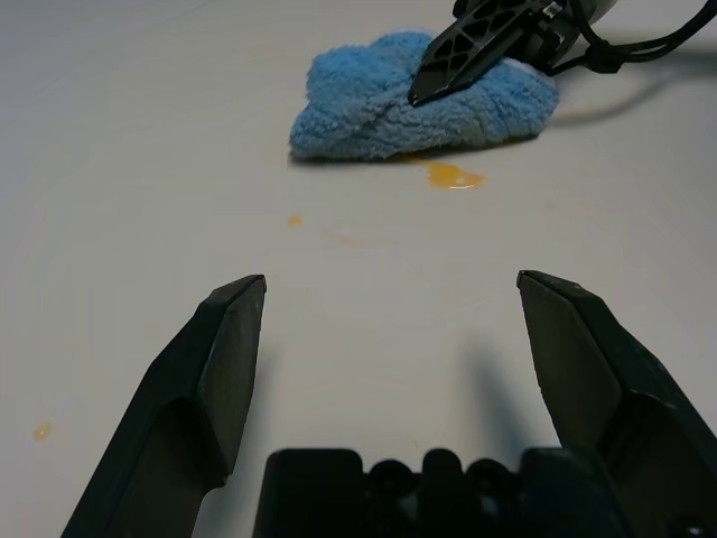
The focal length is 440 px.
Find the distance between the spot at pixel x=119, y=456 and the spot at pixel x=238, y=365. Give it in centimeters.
3.5 cm

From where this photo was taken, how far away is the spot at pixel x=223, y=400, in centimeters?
8.6 cm

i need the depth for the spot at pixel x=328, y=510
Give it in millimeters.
58 mm

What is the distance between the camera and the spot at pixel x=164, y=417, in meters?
0.073 m

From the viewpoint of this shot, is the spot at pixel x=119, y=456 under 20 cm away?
Yes

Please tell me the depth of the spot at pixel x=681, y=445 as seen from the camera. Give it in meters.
0.068 m

